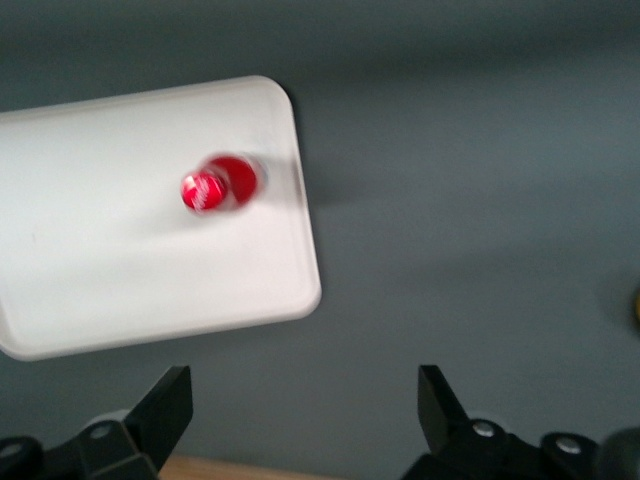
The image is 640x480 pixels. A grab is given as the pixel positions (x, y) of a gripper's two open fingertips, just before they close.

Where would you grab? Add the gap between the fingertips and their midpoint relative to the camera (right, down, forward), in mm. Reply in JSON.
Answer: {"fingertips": [[210, 150], [238, 221]], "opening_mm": 55, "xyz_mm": [-74, -40, 285]}

